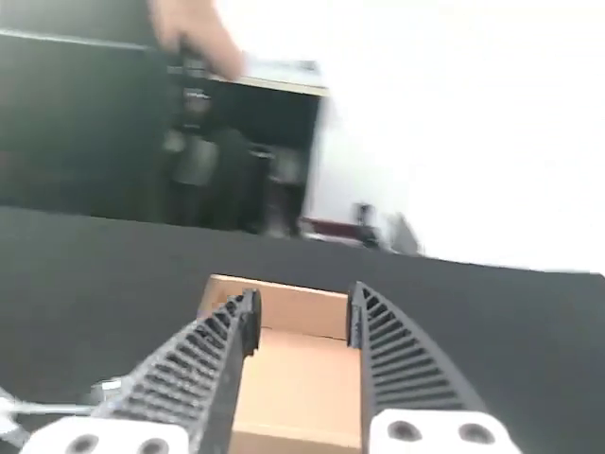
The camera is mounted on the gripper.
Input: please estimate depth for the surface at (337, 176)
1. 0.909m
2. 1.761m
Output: 2
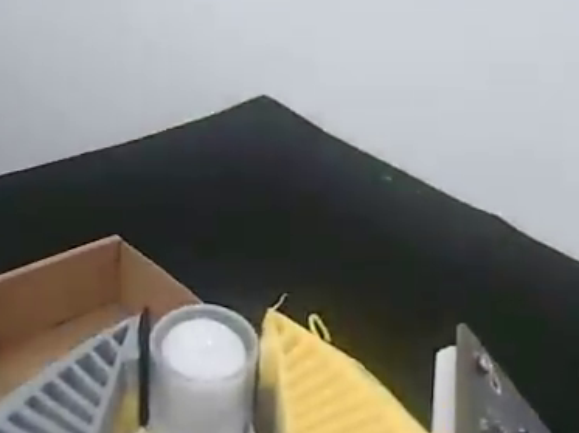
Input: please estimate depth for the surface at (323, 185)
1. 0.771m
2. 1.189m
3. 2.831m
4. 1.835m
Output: 1
